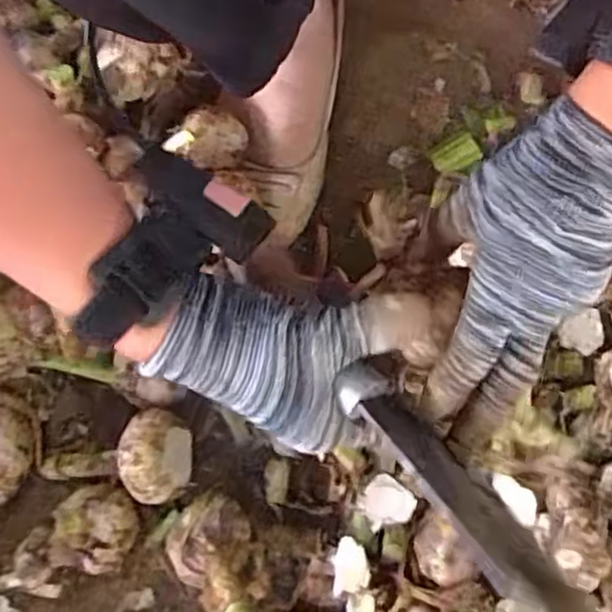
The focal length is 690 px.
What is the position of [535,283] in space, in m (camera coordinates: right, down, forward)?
(0.101, -0.011, 0.299)

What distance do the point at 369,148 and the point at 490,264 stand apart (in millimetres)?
266

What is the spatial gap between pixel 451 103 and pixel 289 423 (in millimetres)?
329

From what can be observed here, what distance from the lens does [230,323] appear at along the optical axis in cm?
31.5

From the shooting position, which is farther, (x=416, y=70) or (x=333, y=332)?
(x=416, y=70)

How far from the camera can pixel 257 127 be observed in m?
0.50

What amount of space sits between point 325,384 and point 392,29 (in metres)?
0.37

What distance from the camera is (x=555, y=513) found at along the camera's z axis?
44.5 centimetres

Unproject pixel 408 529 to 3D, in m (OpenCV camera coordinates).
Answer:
(0.071, 0.147, 0.490)

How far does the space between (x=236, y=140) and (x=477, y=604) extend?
339 mm

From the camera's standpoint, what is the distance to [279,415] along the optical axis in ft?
1.06

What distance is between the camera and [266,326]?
1.023 ft

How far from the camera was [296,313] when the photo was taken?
312 millimetres

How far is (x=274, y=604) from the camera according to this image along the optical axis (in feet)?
1.68

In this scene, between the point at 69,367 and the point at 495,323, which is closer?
the point at 495,323

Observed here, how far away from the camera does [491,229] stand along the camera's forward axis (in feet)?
1.00

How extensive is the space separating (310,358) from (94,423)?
0.28 m

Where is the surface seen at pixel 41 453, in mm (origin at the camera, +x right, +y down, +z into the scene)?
(-189, 102, 537)

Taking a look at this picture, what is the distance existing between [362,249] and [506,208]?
24.6cm

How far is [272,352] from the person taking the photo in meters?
0.31

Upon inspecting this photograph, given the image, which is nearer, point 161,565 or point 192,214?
point 192,214
